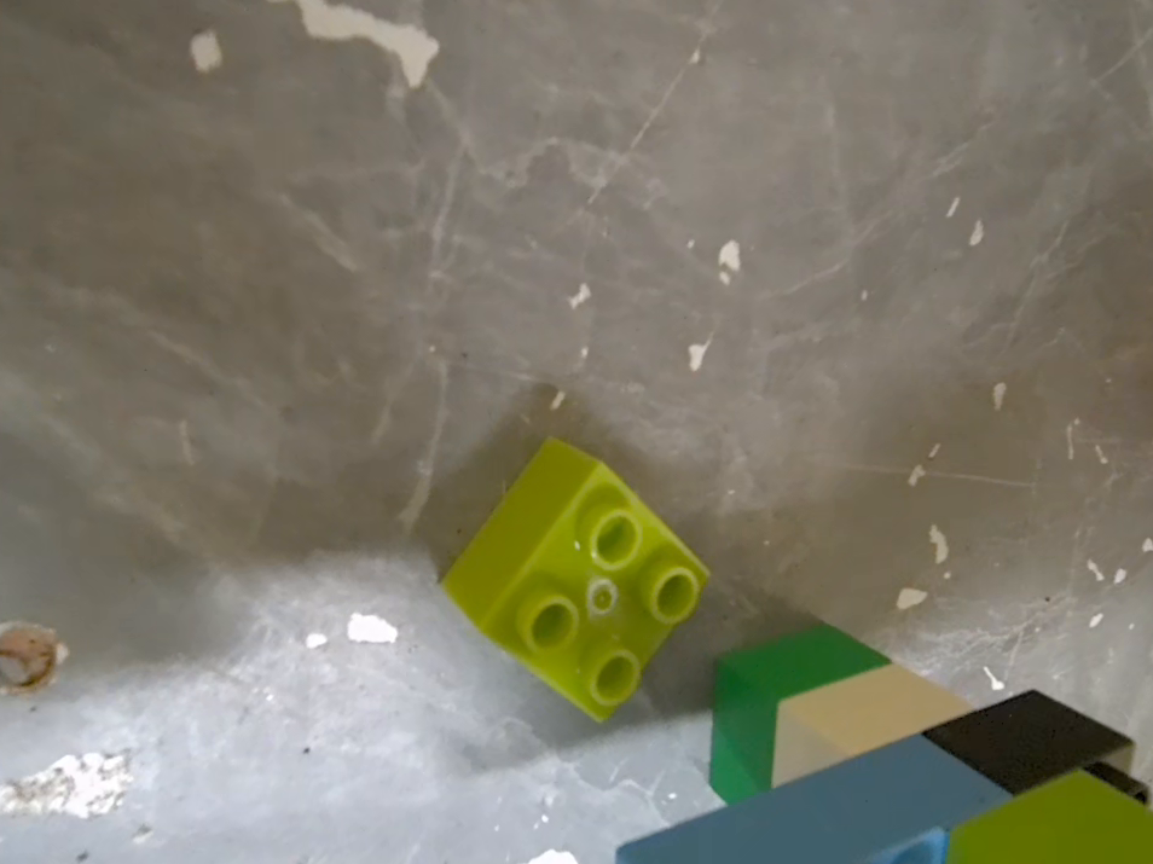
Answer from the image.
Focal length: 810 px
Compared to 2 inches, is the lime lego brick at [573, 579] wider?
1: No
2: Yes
1
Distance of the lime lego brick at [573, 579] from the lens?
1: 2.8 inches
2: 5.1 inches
2
